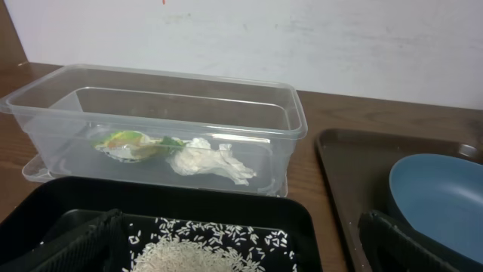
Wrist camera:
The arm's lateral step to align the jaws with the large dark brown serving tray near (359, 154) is 185 millimeters right.
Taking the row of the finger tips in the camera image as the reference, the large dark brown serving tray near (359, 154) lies above it.
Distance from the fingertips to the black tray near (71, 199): 242 millimeters.
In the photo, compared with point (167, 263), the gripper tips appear higher.
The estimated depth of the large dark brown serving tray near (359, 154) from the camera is 389 millimeters.
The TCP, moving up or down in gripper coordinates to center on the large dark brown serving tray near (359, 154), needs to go 125 millimeters down.
